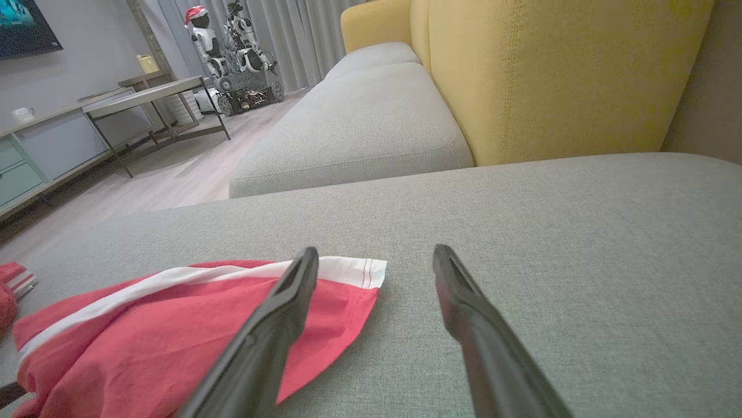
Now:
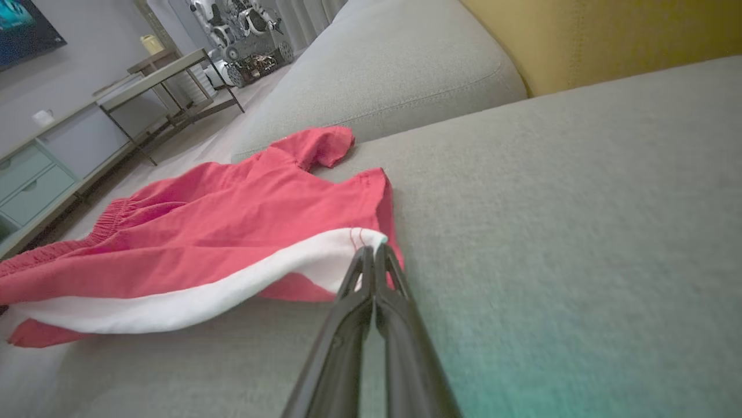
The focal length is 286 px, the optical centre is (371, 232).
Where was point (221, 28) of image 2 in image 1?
[218, 60]
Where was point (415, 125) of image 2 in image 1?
[388, 174]
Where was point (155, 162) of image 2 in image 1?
[131, 174]
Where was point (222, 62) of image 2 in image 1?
[214, 91]
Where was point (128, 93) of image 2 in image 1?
[119, 106]
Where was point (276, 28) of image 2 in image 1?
[271, 69]
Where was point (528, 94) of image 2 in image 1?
[474, 163]
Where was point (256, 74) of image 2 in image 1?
[245, 106]
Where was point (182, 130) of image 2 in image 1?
[163, 147]
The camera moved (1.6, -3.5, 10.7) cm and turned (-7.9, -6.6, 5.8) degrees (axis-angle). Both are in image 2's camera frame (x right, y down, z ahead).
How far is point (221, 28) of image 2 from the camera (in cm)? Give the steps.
In image 1: (218, 60)
Lens distortion: small
Corrected for the turn = (218, 60) rotated by (7.9, 6.6, -5.8) degrees = (228, 30)
Parallax in x = 228 − 221 = 7 px, too small to triangulate
Depth by eye ≈ 286.9 cm
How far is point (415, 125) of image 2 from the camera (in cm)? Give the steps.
In image 1: (388, 174)
Lens distortion: small
Corrected for the turn = (388, 174) rotated by (7.9, 6.6, -5.8) degrees = (414, 127)
Parallax in y = 127 − 125 = 2 px, too small to triangulate
Depth by eye ≈ 45.2 cm
